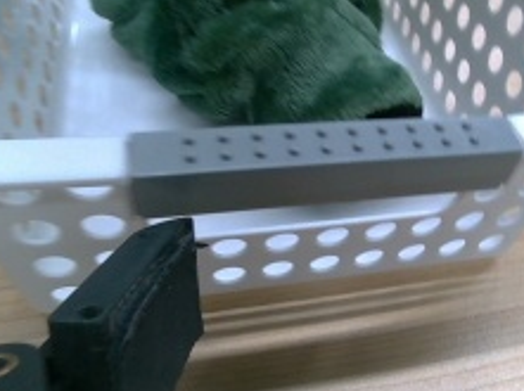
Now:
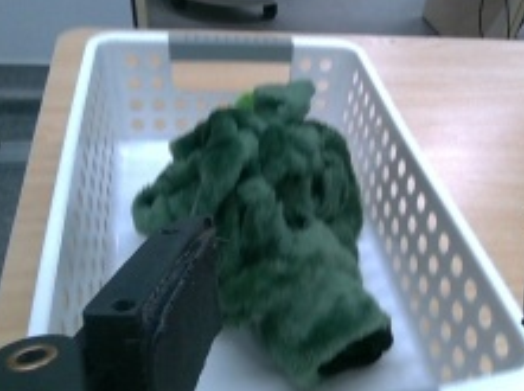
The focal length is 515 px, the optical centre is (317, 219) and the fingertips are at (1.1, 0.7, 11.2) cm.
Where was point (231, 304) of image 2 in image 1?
[209, 61]
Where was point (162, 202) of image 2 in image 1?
out of view
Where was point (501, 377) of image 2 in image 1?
out of view
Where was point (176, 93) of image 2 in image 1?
out of view
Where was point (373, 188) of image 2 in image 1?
out of view
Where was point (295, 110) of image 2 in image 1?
out of view
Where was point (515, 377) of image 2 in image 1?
out of view
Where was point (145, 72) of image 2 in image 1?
out of view
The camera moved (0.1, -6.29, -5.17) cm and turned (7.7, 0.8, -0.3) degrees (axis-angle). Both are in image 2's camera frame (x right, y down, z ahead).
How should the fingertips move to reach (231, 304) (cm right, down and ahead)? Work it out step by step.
In image 1: (209, 61)
Lens distortion: small
With the camera's turn undone = (209, 61) rotated by (-7.7, -0.8, 0.3) degrees = (206, 133)
Shift in y = 133 - 304 = -171 px
Pixels from centre = 133 - 219 = -86 px
Depth = (focal length * move down - pixels from centre * move ahead) / shift = (515 * (-6.29) - (-86) * (-5.17)) / (-171) = (-3239.35 - 444.62) / (-171) = -3683.97 / (-171) = 21.5 cm
Right of the camera = (x - centre x) * depth / focal length = (231 - 317) * 21.5 / 515 = -3.6 cm
Down from the camera = (y - centre y) * depth / focal length = (304 - 219) * 21.5 / 515 = 3.5 cm
From the fingertips = (right, down, depth) - fingertips = (-3.6, 3.5, 21.5) - (1.1, 0.7, 11.2) = (-4.7, 2.8, 10.3) cm
Between the fingers? no
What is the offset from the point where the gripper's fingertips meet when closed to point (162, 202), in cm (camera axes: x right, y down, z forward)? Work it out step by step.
In image 1: out of view, so can't triangulate
Depth: about 25.9 cm
Right of the camera = (x - centre x) * depth / focal length = (162 - 317) * 25.9 / 515 = -7.8 cm
Down from the camera = (y - centre y) * depth / focal length = (202 - 219) * 25.9 / 515 = -0.9 cm
From the fingertips = (right, down, depth) - fingertips = (-7.8, -0.9, 25.9) - (1.1, 0.7, 11.2) = (-8.9, -1.6, 14.7) cm
Between the fingers? no
